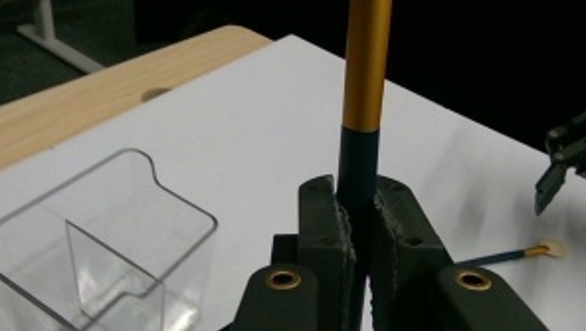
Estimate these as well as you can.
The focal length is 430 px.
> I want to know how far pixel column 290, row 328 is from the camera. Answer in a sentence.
The range from the camera to pixel column 290, row 328 is 5.9 cm.
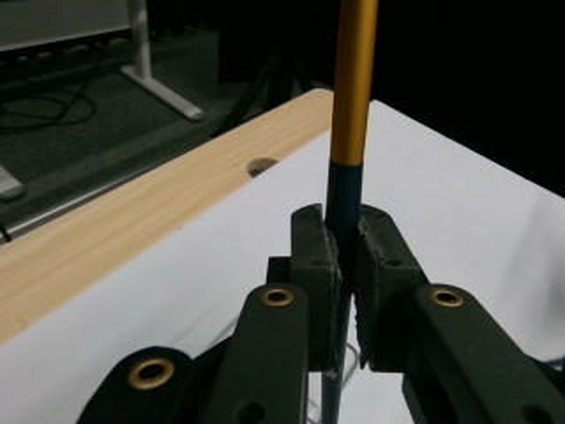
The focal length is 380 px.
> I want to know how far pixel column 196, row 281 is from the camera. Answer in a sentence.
The range from the camera to pixel column 196, row 281 is 32.3 cm.
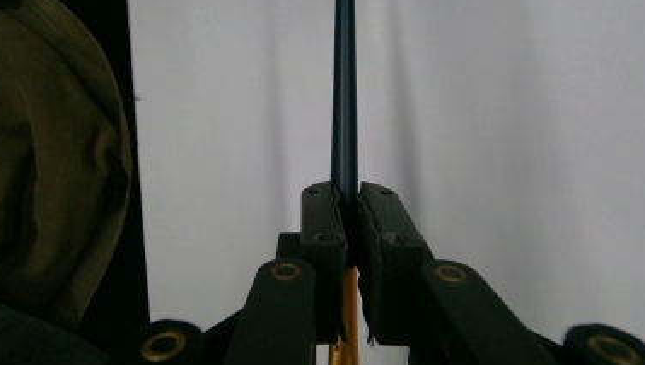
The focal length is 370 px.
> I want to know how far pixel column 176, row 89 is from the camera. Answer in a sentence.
The range from the camera to pixel column 176, row 89 is 19.8 cm.
